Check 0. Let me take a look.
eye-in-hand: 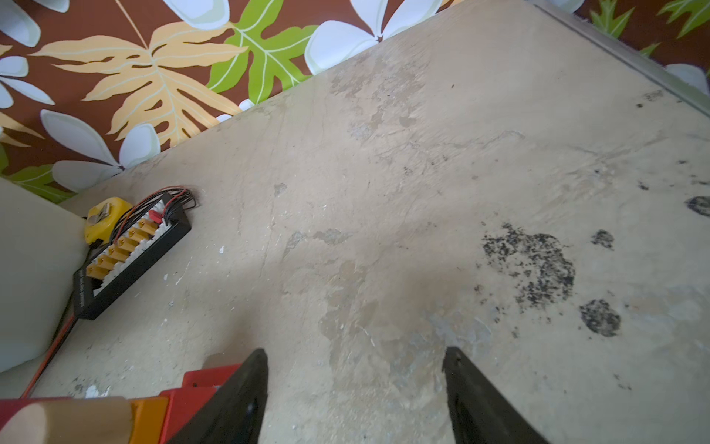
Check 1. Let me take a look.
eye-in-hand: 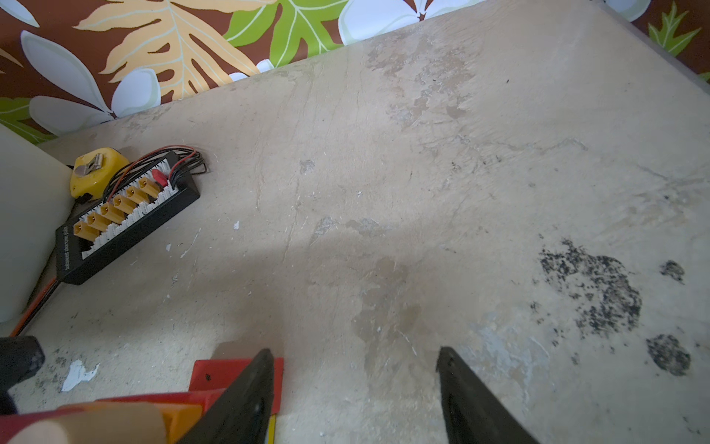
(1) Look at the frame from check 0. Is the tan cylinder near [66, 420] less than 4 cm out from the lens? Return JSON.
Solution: {"answer": false}
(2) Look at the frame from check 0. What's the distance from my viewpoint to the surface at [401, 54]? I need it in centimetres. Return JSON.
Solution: {"answer_cm": 32.8}
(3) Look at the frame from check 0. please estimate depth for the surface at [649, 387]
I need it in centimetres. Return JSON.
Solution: {"answer_cm": 12.7}
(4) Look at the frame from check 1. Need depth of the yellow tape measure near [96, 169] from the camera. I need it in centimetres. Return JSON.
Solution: {"answer_cm": 28.7}
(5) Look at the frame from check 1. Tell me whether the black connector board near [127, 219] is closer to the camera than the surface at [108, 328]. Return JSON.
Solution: {"answer": false}
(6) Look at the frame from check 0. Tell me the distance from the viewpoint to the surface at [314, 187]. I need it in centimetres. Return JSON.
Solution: {"answer_cm": 26.5}
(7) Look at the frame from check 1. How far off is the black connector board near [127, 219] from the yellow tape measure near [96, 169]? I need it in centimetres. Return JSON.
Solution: {"answer_cm": 9.4}
